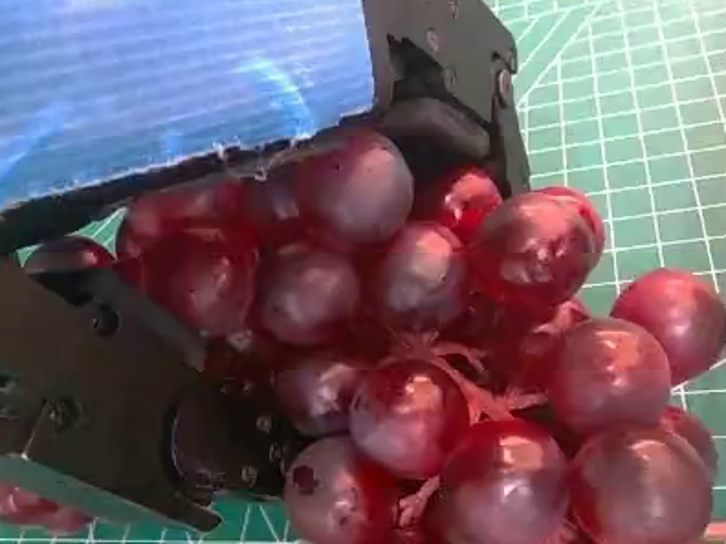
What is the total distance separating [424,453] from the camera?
9.3 cm

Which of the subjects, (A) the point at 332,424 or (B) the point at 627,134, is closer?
(A) the point at 332,424

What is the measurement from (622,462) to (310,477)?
0.042 meters

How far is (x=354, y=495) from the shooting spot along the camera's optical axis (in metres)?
0.097

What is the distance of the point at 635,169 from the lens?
18.4cm

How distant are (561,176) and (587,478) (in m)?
0.116

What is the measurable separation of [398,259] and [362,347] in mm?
15

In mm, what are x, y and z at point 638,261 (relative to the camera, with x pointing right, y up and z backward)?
(63, 2, -163)

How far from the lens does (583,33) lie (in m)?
0.232

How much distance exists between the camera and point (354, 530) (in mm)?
97

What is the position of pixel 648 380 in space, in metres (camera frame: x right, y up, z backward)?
(0.037, -0.014, -0.092)

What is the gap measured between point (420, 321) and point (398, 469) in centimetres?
2.2

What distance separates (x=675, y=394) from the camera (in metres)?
0.138

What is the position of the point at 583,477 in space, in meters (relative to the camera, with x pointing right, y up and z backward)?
(0.028, -0.026, -0.088)

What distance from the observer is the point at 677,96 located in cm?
19.8

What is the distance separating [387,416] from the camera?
93 mm

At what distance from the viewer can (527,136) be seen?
8.10 inches
